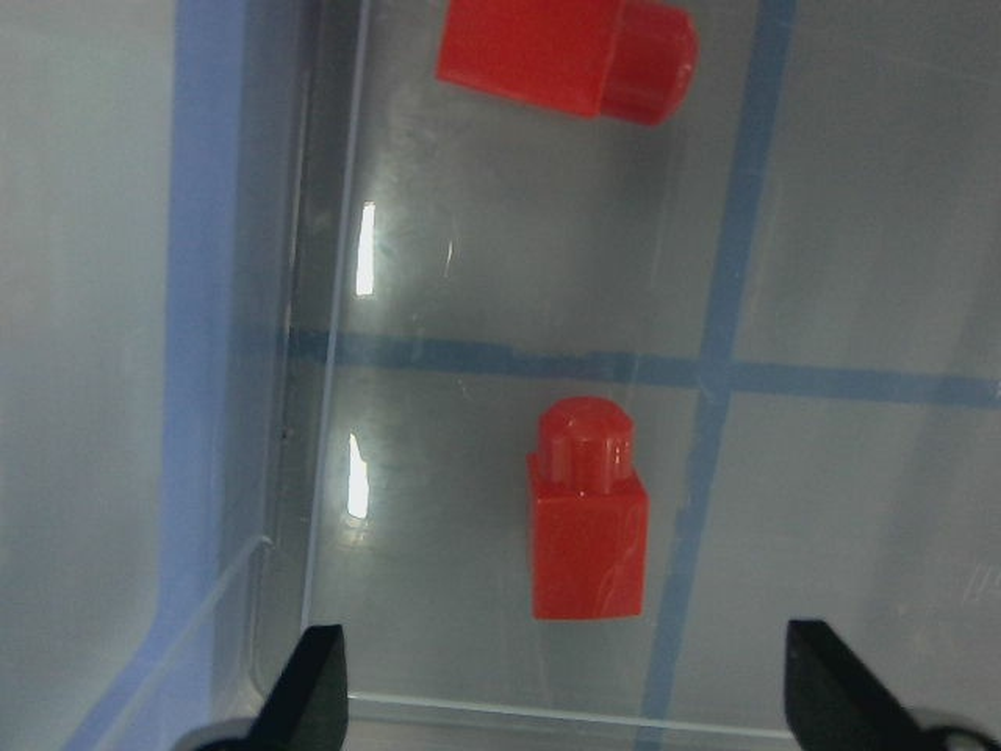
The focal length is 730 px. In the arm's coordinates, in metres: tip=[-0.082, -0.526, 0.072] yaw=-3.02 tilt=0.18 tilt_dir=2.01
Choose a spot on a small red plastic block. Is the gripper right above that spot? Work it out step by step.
Small red plastic block: pixel (587, 534)
Spot straight below the gripper: (543, 554)
Error right in the image: about 0.012 m
Error up in the image: about 0.006 m
Image right, in the arm's axes = (cos(yaw), sin(yaw)) = (cos(-3.02), sin(-3.02)) = (-0.993, -0.121)
Image up, in the arm's axes = (-sin(yaw), cos(yaw)) = (0.121, -0.993)
Move = error right * image right + error up * image up = 0.012 * (-0.993, -0.121) + 0.006 * (0.121, -0.993) = (-0.011, -0.007) m
Target = tip + move = (-0.082, -0.526) + (-0.011, -0.007) = (-0.093, -0.533) m
Length of the move = sqrt((-0.011)^2 + (-0.007)^2) = 0.013 m
Lined up (within 0.02 m)? 0.013 < 0.02, so yes
